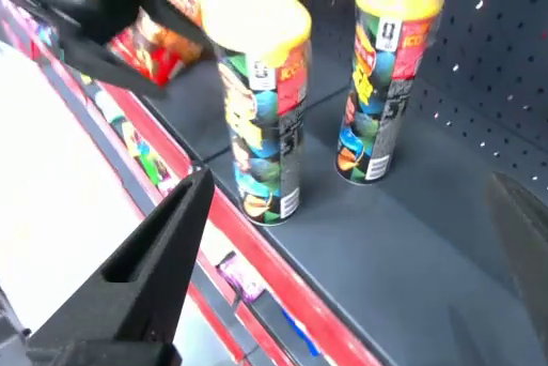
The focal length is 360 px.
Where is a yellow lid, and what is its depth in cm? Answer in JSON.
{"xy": [260, 28], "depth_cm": 20.2}
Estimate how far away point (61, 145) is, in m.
1.53
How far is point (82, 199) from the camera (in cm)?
139.1
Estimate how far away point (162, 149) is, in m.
0.47
